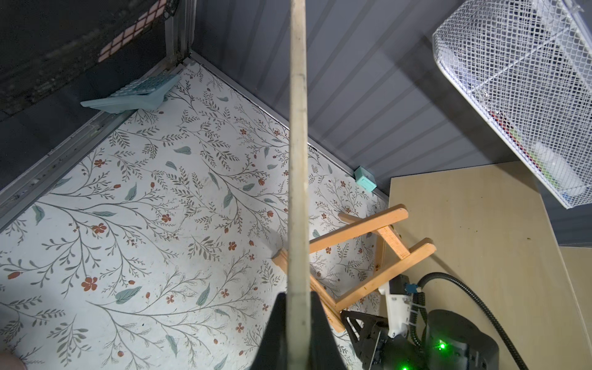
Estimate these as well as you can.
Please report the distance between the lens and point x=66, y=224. 312 millimetres
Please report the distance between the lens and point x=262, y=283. 417 millimetres
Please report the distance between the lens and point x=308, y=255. 76 millimetres
